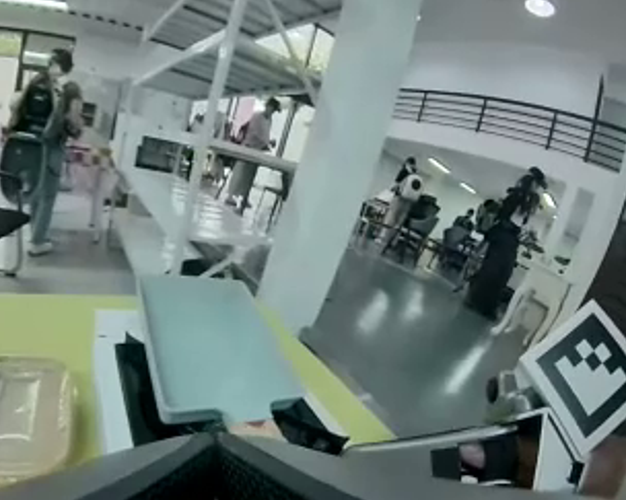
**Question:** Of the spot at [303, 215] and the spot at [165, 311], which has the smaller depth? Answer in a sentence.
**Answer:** The spot at [165, 311] is the nearer one.

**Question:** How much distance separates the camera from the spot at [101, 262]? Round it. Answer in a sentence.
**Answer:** It's about 1.9 m away.

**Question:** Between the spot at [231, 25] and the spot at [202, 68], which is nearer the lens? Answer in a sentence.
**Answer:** The spot at [231, 25] is nearer the lens.

